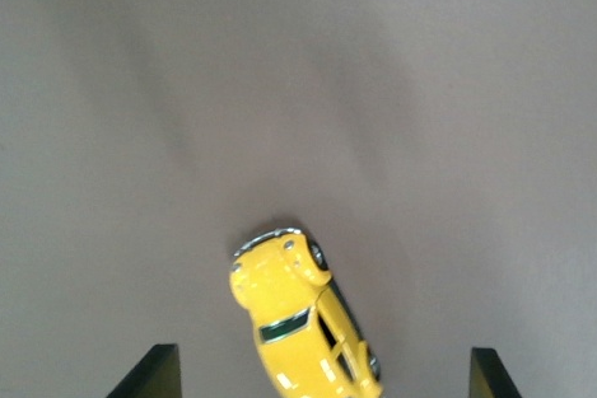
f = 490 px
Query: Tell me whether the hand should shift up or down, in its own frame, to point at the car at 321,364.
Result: Down.
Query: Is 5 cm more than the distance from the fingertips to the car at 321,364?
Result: No.
